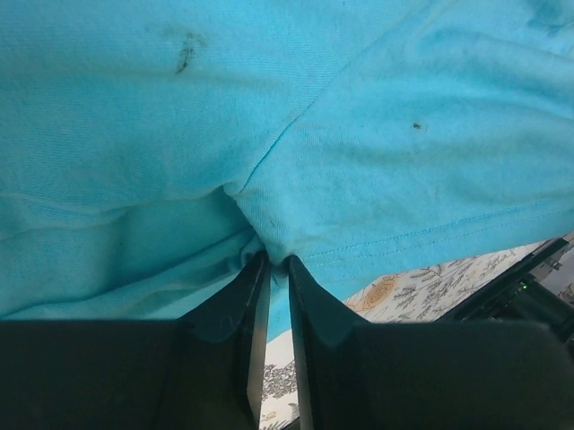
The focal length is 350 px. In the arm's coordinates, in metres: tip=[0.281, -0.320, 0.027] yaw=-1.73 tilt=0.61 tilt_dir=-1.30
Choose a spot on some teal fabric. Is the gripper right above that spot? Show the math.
Teal fabric: pixel (369, 139)
Going straight down, the gripper lands at: (276, 260)
Offset right in the image ≈ 0.031 m
Offset up in the image ≈ 0.053 m
Image right, in the arm's axes = (cos(yaw), sin(yaw)) = (cos(-1.73), sin(-1.73)) = (-0.159, -0.987)
Image up, in the arm's axes = (-sin(yaw), cos(yaw)) = (0.987, -0.159)
Move = offset right × image right + offset up × image up = 0.031 × (-0.159, -0.987) + 0.053 × (0.987, -0.159) = (0.047, -0.039) m
New position = tip + move = (0.281, -0.320) + (0.047, -0.039) = (0.328, -0.359) m
Length of the move = √(0.047² + (-0.039)²) = 0.061 m
Lined up (within 0.02 m)? 0.061 ≥ 0.02, so no
